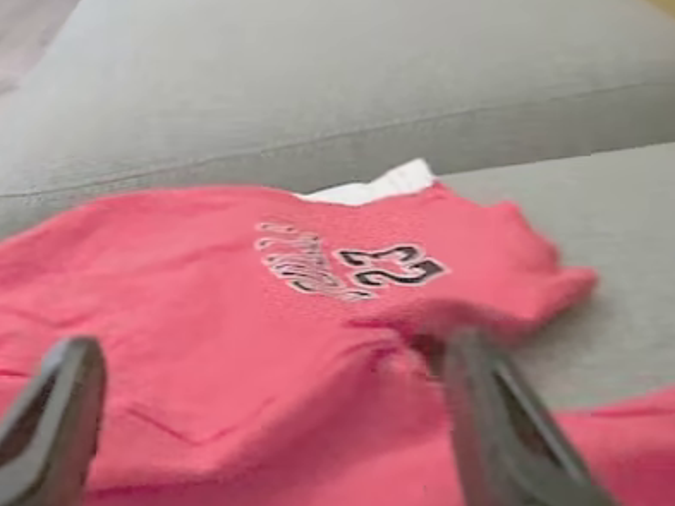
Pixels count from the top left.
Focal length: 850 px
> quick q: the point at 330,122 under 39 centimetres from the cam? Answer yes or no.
No.
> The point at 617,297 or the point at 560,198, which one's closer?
The point at 617,297.
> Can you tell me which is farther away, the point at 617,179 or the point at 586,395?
The point at 617,179.
